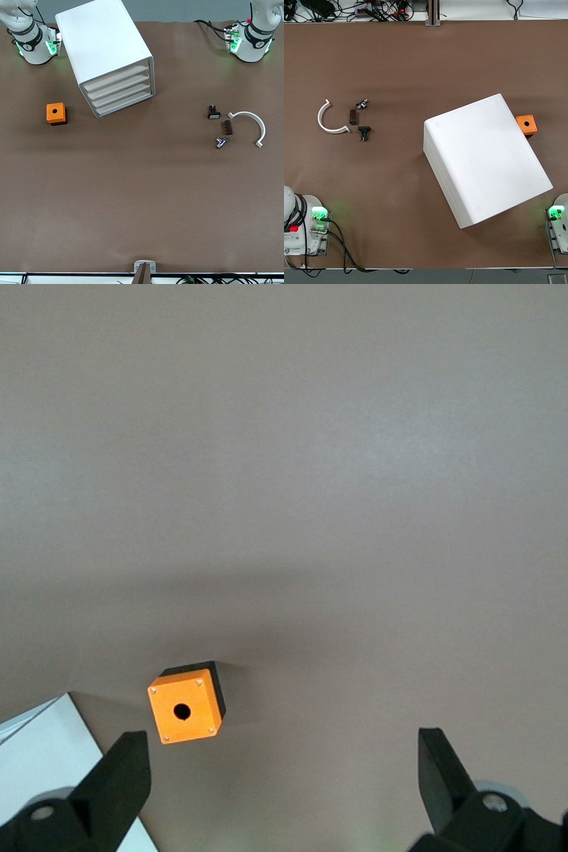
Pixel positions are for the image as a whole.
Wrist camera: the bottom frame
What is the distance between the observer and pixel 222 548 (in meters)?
0.603

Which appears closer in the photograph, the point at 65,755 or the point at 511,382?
the point at 511,382

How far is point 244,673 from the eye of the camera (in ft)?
2.056

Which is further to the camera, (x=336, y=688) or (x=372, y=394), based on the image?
(x=336, y=688)

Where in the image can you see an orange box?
[185, 704]

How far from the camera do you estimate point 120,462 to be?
1.961 ft

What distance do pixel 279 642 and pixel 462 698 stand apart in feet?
0.858

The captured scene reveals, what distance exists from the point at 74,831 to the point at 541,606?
61.3 centimetres

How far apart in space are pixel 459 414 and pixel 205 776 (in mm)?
596

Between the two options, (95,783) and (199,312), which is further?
(199,312)

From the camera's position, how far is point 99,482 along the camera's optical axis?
603mm

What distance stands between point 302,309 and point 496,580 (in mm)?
416

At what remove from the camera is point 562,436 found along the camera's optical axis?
0.544 metres

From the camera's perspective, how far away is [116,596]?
0.625 m

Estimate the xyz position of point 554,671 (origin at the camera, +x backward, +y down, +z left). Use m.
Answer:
(-0.590, 0.140, -0.364)

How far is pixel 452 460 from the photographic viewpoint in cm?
56.1

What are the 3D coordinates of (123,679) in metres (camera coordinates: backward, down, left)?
(-0.642, 0.154, 0.219)

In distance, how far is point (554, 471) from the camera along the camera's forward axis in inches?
21.72
